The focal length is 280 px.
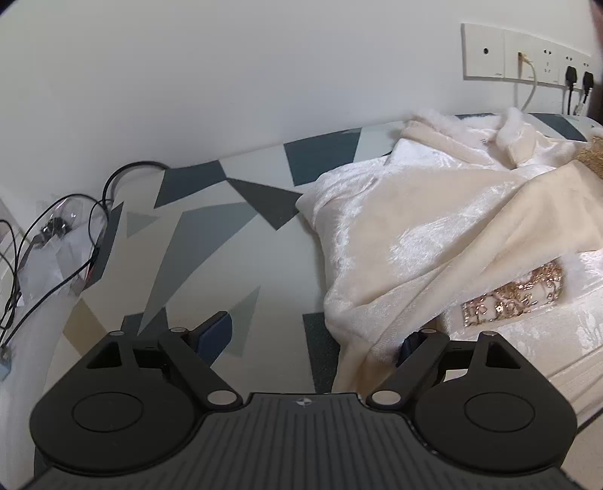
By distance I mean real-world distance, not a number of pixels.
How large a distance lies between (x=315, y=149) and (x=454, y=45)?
27.0 centimetres

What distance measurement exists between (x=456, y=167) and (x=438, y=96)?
0.198 metres

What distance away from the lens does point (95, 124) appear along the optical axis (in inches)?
11.81

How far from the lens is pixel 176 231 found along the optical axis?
0.938 ft

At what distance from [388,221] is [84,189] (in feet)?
1.569

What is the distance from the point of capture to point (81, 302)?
0.246m

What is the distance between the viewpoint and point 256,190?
0.980 ft

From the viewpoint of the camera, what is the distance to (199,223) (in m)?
0.285

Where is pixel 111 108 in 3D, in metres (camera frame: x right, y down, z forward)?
(-0.272, -0.202, 0.291)

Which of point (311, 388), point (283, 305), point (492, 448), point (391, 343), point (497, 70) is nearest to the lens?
point (492, 448)

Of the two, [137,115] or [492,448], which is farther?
[137,115]

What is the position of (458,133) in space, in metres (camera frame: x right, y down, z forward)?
(0.165, -0.125, 0.249)

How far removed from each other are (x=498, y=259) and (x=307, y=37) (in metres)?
0.322

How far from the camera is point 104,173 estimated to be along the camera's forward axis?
35.8 centimetres

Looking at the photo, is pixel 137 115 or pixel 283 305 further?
pixel 137 115

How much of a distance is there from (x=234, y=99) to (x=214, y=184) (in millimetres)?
117

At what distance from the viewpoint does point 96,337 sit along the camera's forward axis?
21.2 cm

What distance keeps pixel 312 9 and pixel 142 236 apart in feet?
1.134

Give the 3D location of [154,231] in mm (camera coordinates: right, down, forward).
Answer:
(-175, -22, 297)

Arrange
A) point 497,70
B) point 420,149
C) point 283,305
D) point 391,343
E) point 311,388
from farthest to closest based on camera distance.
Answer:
point 497,70
point 420,149
point 283,305
point 311,388
point 391,343

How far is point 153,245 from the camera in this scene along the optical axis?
281 mm

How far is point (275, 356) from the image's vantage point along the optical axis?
0.564ft

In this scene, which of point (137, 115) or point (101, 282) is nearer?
point (101, 282)
